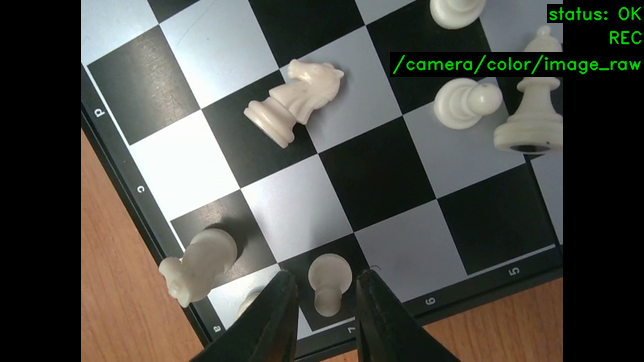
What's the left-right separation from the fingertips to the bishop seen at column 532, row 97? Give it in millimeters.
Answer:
Should be 61 mm right.
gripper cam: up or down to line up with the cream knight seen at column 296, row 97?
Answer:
Direction: up.
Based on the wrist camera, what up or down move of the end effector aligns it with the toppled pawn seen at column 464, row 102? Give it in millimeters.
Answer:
Should be 55 mm up.
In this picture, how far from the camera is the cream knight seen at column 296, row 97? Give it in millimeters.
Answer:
Roughly 91 mm.
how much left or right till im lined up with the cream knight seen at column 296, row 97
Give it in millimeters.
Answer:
Probably 10 mm left.
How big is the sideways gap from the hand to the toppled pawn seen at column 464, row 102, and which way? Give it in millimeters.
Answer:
About 41 mm right, I think.
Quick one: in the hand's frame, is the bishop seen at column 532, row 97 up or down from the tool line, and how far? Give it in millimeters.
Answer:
I'd say 56 mm up.
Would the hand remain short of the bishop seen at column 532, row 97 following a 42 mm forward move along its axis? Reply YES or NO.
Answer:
NO
